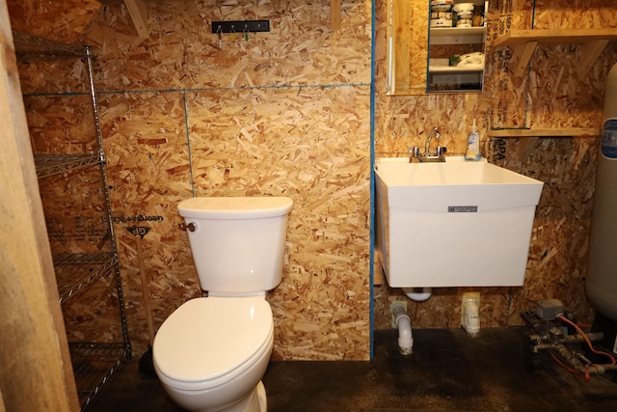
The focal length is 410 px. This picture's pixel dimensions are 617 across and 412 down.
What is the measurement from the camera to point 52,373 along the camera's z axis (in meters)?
0.53

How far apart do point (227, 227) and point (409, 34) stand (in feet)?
4.25

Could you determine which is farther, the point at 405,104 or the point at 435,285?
the point at 405,104

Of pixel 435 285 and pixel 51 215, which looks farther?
pixel 51 215

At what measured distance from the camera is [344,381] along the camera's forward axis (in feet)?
6.36

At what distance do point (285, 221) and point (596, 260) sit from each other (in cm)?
149

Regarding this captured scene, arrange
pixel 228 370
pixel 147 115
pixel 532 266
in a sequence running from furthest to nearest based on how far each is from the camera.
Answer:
pixel 532 266
pixel 147 115
pixel 228 370

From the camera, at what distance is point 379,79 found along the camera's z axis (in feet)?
6.79

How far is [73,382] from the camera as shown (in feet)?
1.89

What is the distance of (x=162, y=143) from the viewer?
1.91 metres

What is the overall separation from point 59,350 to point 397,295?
6.46 feet

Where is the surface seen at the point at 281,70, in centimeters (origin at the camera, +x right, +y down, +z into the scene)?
(-12, -59, 181)

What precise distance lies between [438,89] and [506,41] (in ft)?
1.18

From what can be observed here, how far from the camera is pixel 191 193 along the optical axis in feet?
6.41

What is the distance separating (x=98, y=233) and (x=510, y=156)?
6.92ft

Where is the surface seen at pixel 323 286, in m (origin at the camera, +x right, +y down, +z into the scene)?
(0.07, 0.39, 2.01)

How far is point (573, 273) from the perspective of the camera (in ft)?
7.38

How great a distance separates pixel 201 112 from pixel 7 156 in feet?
4.78

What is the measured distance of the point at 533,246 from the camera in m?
2.23

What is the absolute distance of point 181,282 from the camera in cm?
205

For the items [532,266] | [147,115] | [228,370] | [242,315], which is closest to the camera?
[228,370]

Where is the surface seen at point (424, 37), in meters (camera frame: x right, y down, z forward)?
(0.57, -0.83, 2.04)
